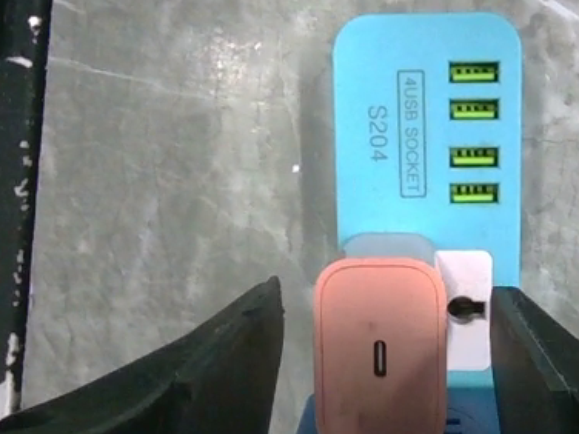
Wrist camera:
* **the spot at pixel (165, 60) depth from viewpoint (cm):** 21.4
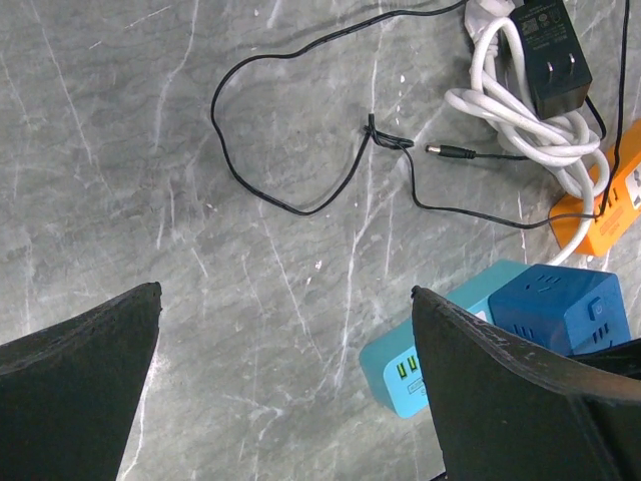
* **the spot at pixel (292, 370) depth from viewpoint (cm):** 29.8
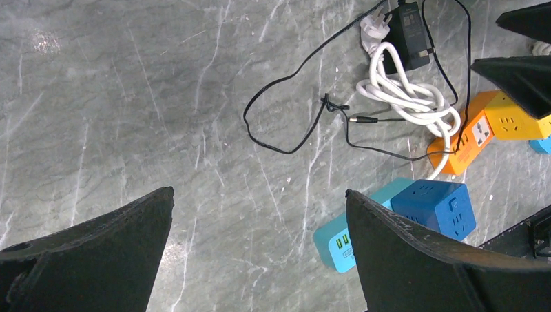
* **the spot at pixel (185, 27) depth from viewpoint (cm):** 28.6
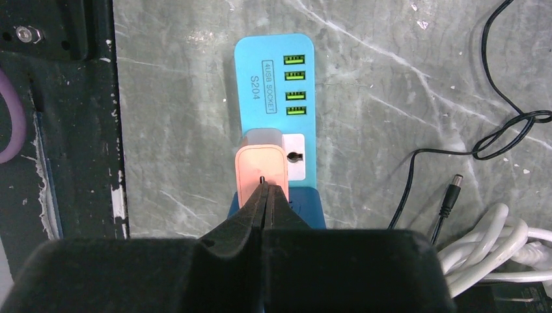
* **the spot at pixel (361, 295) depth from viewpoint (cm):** 2.9
